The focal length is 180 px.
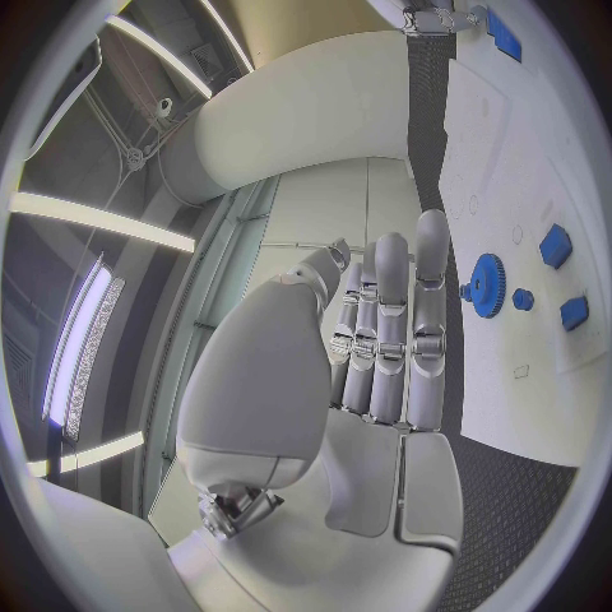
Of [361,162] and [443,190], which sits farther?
[361,162]

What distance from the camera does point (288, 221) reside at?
1296 millimetres

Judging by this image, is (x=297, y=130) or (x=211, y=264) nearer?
(x=297, y=130)

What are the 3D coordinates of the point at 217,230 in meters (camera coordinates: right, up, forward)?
(-1.057, 0.716, 1.758)

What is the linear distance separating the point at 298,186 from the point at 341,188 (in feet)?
1.262

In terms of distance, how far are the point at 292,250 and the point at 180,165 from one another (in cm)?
137.4

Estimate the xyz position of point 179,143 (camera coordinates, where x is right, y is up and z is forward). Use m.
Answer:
(-1.161, 1.178, 1.016)

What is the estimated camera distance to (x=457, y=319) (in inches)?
9.41

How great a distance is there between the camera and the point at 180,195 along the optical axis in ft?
4.886

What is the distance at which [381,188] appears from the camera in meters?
1.128

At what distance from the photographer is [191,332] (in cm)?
168.2

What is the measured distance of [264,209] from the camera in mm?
1821

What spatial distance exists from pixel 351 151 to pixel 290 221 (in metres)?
0.629

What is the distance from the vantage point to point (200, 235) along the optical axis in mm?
1611

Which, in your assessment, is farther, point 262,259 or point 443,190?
point 262,259

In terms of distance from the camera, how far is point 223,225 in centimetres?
180.5

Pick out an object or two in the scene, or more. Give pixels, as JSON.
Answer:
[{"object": "board", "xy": [509, 167]}, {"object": "gear", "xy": [485, 282]}]

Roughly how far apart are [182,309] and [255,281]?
3.458ft
